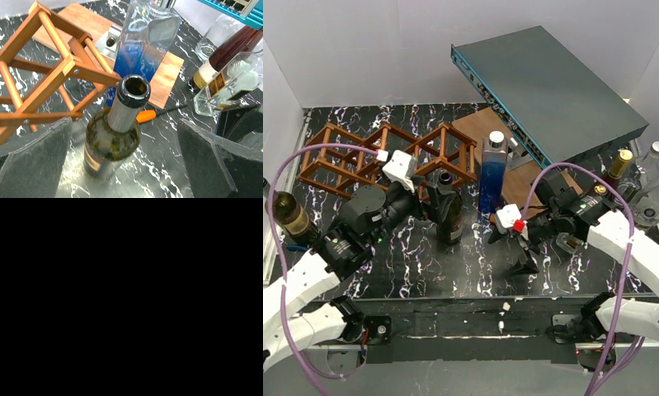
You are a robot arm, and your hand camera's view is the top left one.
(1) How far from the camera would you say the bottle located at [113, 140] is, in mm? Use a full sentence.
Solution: The picture puts the bottle located at [113, 140] at a depth of 211 mm.
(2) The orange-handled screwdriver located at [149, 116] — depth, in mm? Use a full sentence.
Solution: The range from the camera to the orange-handled screwdriver located at [149, 116] is 452 mm.
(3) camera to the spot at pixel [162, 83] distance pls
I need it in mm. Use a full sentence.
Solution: The spot at pixel [162, 83] has a depth from the camera of 531 mm.
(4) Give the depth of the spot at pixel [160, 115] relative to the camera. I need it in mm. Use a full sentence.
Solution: The z-distance from the camera to the spot at pixel [160, 115] is 488 mm.
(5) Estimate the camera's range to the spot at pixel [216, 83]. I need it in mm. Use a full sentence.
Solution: The spot at pixel [216, 83] lies at roughly 447 mm from the camera.
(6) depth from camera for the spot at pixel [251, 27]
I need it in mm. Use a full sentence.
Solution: The spot at pixel [251, 27] has a depth from the camera of 256 mm.
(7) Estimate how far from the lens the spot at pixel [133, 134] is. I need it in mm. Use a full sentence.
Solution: The camera sees the spot at pixel [133, 134] at a depth of 219 mm.
